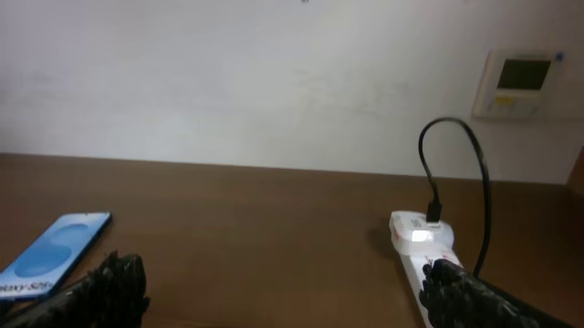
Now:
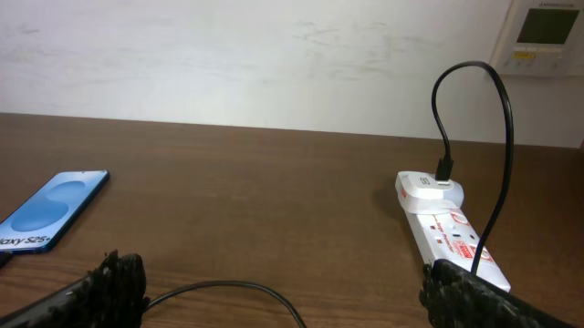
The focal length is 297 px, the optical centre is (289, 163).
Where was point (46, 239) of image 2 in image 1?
[49, 285]
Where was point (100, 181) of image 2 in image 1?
[103, 224]
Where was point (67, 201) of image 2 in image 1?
[71, 245]
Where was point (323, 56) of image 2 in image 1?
[318, 101]
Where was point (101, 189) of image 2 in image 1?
[103, 232]
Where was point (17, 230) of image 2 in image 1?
[20, 275]
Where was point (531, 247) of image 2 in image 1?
[522, 288]
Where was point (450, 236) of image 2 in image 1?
hidden
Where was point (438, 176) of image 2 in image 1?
[428, 218]
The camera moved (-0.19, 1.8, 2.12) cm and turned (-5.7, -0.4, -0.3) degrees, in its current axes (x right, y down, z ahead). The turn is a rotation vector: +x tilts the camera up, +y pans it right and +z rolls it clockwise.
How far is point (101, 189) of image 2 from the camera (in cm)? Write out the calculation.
In image 1: (103, 232)
Lens distortion: small
With the camera's turn undone = (103, 232) rotated by (5.7, 0.4, 0.3) degrees = (109, 200)
Disparity in y = 200 − 189 = 11 px
Pixels from centre = 200 − 163 = 37 px
Depth = (focal length × move down − pixels from centre × move ahead) / disparity = (297 × 1.8 − 37 × 2.12) / 11 = (534.6 − 78.44) / 11 = 456.16 / 11 = 41.5 cm
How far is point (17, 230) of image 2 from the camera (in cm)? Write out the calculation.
In image 1: (20, 275)
Lens distortion: small
With the camera's turn undone = (20, 275) rotated by (5.7, 0.4, 0.3) degrees = (32, 240)
Disparity in x = 32 − 17 = 15 px
Pixels from centre = 32 − 289 = -257 px
Depth = (focal length × move right − pixels from centre × move ahead) / disparity = (297 × (-0.19) − (-257) × 2.12) / 15 = (-56.43 − (-544.84)) / 15 = 488.41 / 15 = 32.6 cm
